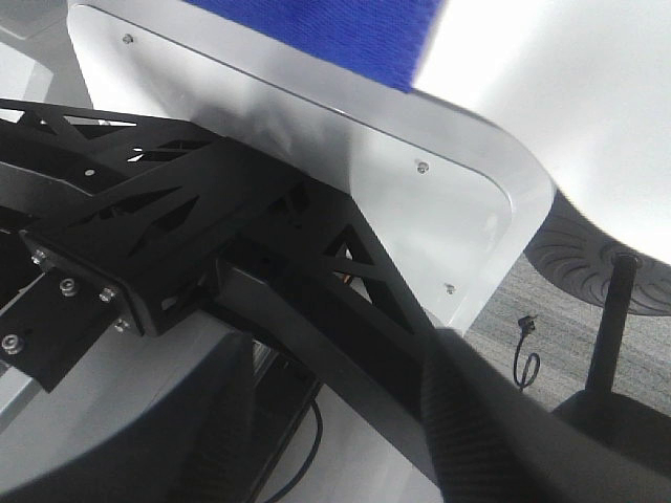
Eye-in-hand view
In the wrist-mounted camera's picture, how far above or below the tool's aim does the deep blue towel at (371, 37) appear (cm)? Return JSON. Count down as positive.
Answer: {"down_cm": -7.1}
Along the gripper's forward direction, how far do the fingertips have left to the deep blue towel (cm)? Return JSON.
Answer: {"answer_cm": 5.4}
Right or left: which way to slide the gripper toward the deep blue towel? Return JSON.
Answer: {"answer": "right"}
